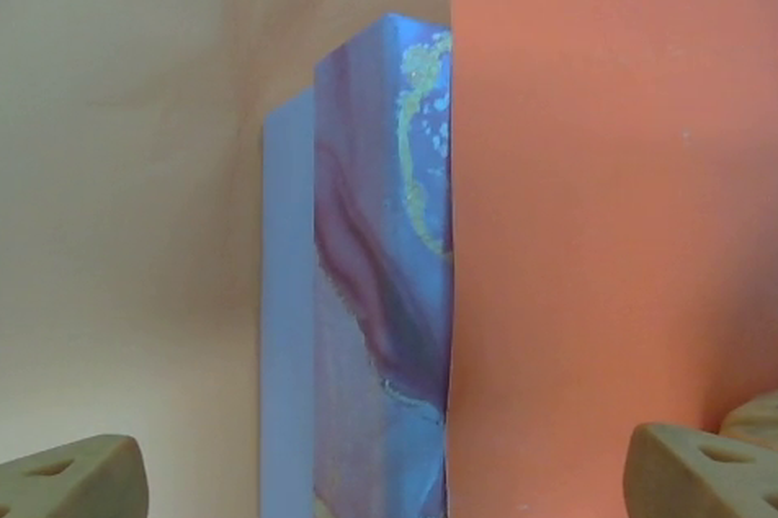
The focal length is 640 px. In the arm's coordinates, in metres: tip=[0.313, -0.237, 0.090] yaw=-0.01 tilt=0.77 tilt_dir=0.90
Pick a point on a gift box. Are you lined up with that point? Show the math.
Gift box: pixel (357, 290)
Going straight down, the gripper lands at: (335, 439)
Gap right in the image ≈ 0.004 m
Gap up in the image ≈ 0.025 m
Image right, in the arm's axes = (cos(yaw), sin(yaw)) = (cos(-0.01), sin(-0.01)) = (1.000, -0.010)
Image up, in the arm's axes = (-sin(yaw), cos(yaw)) = (0.010, 1.000)
Move = gap right · image right + gap up · image up = 0.004 · (1.000, -0.010) + 0.025 · (0.010, 1.000) = (0.004, 0.025) m
Goal = tip + move = (0.313, -0.237) + (0.004, 0.025) = (0.317, -0.212) m
Length of the move = √(0.004² + 0.025²) = 0.025 m
Lined up (within 0.02 m)? 0.025 ≥ 0.02, so no
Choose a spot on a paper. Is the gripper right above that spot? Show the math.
Paper: pixel (89, 15)
Going straight down, the gripper lands at: (335, 439)
Gap right in the image ≈ -0.037 m
Gap up in the image ≈ 0.088 m
Image right, in the arm's axes = (cos(yaw), sin(yaw)) = (cos(-0.01), sin(-0.01)) = (1.000, -0.010)
Image up, in the arm's axes = (-sin(yaw), cos(yaw)) = (0.010, 1.000)
Move = gap right · image right + gap up · image up = -0.037 · (1.000, -0.010) + 0.088 · (0.010, 1.000) = (-0.036, 0.088) m
Goal = tip + move = (0.313, -0.237) + (-0.036, 0.088) = (0.277, -0.149) m
Length of the move = √((-0.036)² + 0.088²) = 0.095 m
Lined up (within 0.02 m)? 0.095 ≥ 0.02, so no
